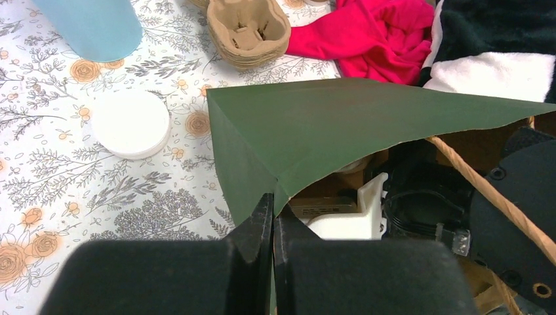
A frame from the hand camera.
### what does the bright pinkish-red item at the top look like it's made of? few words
soft fabric

### What's the camera's distance to the loose white lid at column 131, row 123? (Unit: mm) Digits only.
368

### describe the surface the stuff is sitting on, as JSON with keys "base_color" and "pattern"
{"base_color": "white", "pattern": "floral, with orange flowers and grey sprigs"}

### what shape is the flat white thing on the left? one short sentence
It's round, like a flat disc.

### Which is further into the scene, point column 491, row 31 or point column 440, row 32?
point column 440, row 32

### need distance the loose white lid at column 131, row 123 to point column 491, row 31
(Unit: mm) Digits only.
487

### I need to know: is point column 19, row 248 nearer the camera than point column 431, row 225 is?
No

